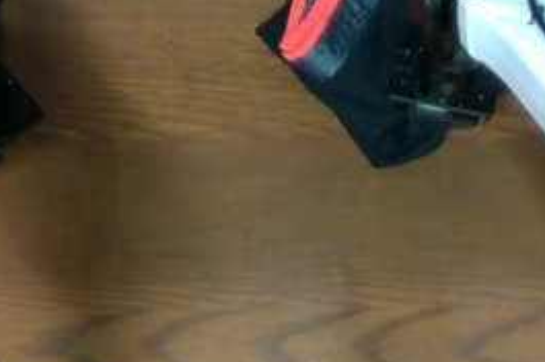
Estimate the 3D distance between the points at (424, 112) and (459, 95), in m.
0.04
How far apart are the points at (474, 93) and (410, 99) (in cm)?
5.9
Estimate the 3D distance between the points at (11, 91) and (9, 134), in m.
0.04
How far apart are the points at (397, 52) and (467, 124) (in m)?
0.09
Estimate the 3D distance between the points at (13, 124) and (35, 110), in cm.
3.1
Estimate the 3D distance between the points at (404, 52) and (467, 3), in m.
0.20
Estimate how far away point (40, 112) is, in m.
0.85
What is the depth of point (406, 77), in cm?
86.8
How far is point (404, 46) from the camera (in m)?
0.88
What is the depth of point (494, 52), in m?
0.68
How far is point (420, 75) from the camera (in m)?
0.85
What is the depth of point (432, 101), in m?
0.86
